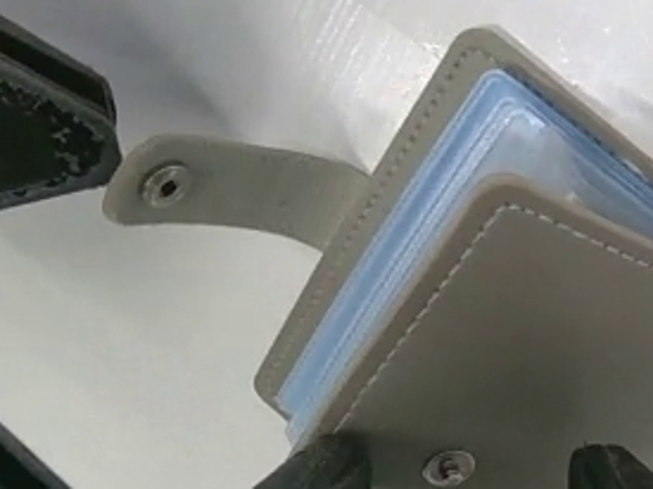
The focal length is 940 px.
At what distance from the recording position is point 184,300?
0.237 meters

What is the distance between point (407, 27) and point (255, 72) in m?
0.039

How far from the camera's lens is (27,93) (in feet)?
0.565

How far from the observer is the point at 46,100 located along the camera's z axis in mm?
174

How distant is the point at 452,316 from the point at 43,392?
17.4 centimetres

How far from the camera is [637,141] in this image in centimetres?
16.6

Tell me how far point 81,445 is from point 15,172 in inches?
4.66

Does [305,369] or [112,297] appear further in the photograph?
[112,297]

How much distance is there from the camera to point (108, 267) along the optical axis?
0.815 ft

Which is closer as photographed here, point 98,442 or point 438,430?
point 438,430

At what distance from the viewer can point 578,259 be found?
13.1 centimetres

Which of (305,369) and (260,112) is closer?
(305,369)

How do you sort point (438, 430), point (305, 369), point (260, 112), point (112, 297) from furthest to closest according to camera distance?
point (112, 297) → point (260, 112) → point (305, 369) → point (438, 430)

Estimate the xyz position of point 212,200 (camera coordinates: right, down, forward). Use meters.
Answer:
(-0.022, -0.008, 0.194)

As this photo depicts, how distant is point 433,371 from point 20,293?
0.164 metres

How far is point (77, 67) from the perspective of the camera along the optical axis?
193 millimetres

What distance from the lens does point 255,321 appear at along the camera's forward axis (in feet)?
0.740

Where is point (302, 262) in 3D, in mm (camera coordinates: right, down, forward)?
(-4, 5, 213)

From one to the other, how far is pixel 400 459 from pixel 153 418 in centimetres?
11.9

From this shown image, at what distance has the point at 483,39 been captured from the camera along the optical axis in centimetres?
17.6

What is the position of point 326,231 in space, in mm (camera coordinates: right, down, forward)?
(1, -3, 209)

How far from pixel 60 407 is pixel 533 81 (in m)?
0.172

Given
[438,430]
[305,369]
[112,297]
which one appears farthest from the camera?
[112,297]
